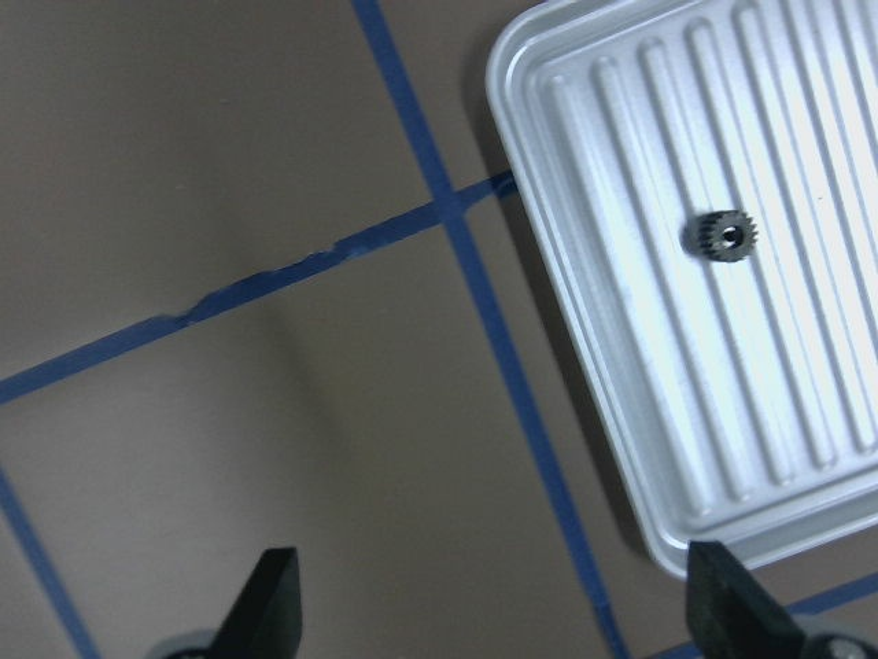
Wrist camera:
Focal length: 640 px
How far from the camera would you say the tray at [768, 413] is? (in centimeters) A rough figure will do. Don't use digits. twenty-nine centimetres
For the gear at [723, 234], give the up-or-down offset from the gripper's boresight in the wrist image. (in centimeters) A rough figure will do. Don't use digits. up: nine centimetres
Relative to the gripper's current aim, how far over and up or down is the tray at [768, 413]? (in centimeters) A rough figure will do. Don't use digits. right: thirteen centimetres, up: one centimetre
